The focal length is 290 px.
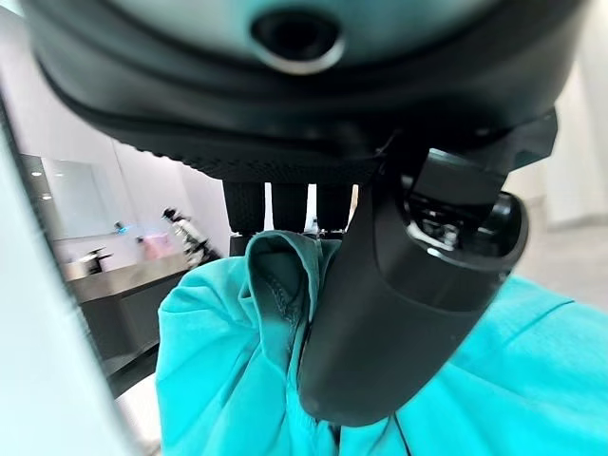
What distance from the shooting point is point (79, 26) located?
37mm

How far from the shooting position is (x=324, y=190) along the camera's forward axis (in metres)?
0.13

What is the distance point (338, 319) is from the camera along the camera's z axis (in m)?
0.07

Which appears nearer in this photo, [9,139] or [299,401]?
[299,401]

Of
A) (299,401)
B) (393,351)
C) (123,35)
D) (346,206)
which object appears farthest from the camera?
(346,206)

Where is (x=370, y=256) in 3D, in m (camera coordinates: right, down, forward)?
(0.011, 0.004, 0.058)

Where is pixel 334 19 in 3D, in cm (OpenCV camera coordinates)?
(0.2, -2.8, 3.7)

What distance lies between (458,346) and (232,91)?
6.8 cm

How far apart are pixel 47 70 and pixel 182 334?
85mm

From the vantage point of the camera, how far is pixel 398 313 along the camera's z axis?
0.191 feet

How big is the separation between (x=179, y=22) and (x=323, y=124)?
0.081ft

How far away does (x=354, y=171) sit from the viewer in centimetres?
7.0

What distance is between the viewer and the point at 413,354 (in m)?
0.06

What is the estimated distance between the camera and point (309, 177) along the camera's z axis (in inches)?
3.21

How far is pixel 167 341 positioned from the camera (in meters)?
0.10

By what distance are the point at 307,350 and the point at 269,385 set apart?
22 mm

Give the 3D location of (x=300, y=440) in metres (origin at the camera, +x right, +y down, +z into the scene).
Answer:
(-0.005, 0.064, 0.092)

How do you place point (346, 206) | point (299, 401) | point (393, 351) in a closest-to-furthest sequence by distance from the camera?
point (393, 351) < point (299, 401) < point (346, 206)

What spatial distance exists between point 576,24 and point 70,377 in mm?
224

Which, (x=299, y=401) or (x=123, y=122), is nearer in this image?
(x=123, y=122)

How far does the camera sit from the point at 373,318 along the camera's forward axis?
0.06 metres

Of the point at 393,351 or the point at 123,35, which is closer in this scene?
the point at 123,35
